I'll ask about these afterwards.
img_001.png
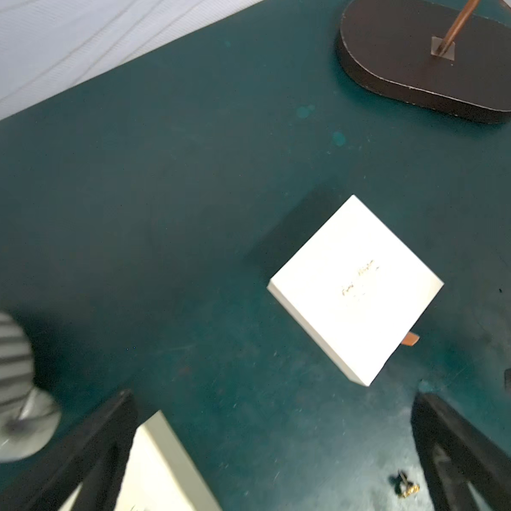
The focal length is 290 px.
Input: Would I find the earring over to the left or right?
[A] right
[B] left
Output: [A]
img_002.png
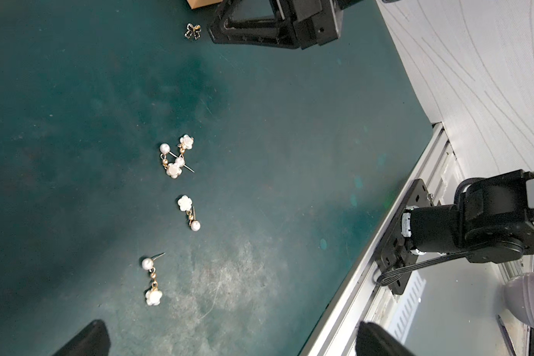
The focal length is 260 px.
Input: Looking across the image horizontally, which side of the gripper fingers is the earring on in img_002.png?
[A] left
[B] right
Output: [A]
